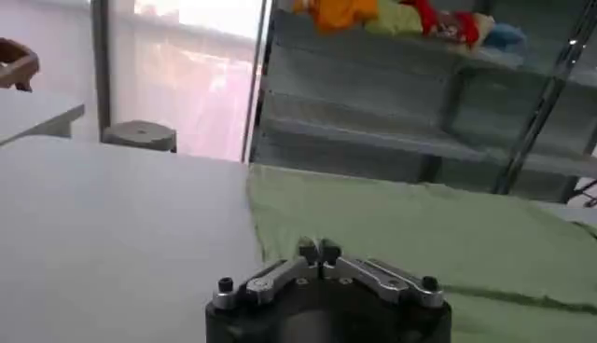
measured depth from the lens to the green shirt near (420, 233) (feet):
1.3
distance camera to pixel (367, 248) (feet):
1.2
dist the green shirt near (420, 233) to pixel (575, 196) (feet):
6.9
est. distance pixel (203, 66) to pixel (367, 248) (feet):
4.5
